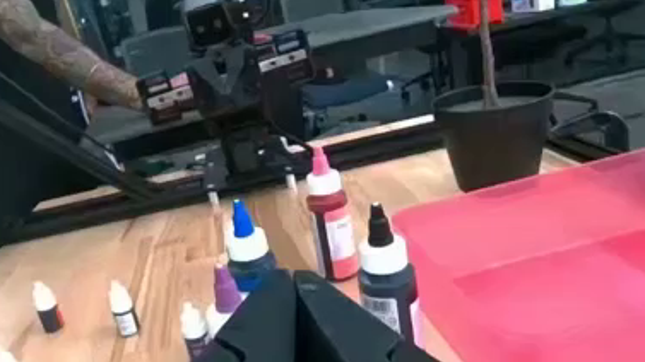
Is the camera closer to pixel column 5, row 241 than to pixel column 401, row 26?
Yes
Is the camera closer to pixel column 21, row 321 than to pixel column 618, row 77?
Yes
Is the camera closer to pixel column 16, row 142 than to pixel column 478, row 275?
No
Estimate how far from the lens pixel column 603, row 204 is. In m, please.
0.480
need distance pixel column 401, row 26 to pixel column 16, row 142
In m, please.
0.879
